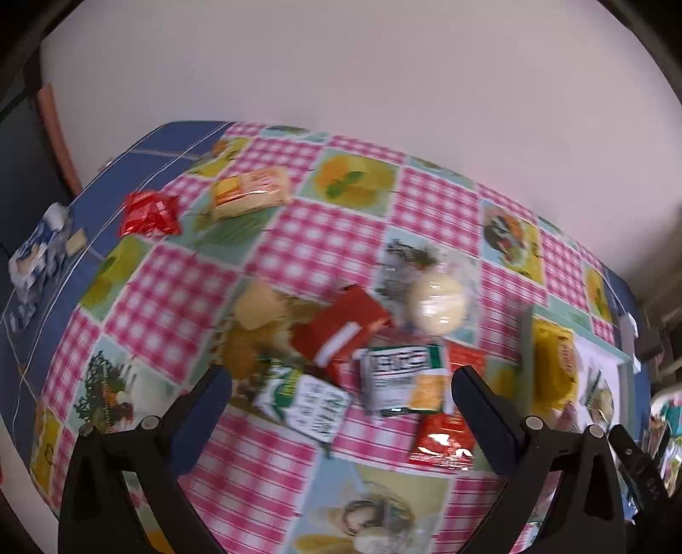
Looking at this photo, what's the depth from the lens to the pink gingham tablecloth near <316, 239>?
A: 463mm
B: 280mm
B: 280mm
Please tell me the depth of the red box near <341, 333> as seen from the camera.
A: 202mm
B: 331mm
A: 202mm
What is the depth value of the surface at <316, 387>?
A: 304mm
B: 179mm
B: 179mm
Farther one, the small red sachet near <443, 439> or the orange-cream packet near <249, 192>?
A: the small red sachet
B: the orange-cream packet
B: the orange-cream packet
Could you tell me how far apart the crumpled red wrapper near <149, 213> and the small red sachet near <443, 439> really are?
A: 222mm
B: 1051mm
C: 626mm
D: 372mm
D: 372mm
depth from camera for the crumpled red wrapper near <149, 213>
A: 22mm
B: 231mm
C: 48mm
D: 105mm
B: 231mm
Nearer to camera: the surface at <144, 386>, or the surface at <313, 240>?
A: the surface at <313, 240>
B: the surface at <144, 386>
B: the surface at <144, 386>
